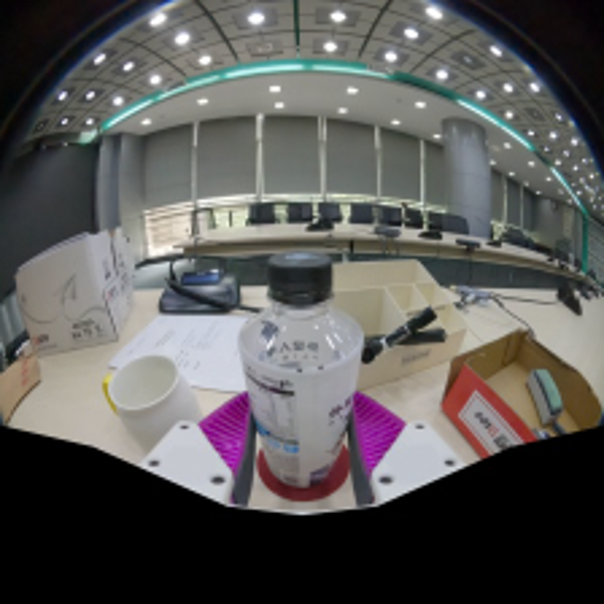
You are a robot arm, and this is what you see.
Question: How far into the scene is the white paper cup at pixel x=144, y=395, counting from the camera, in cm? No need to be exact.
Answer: About 20 cm.

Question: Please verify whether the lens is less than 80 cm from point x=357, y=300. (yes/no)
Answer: Yes.

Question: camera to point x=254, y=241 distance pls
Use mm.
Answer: About 1576 mm.

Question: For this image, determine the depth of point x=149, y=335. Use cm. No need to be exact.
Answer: About 39 cm.

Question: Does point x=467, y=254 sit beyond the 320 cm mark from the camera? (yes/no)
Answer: No.

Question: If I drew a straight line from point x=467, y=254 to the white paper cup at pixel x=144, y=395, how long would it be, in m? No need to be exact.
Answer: About 2.13 m.

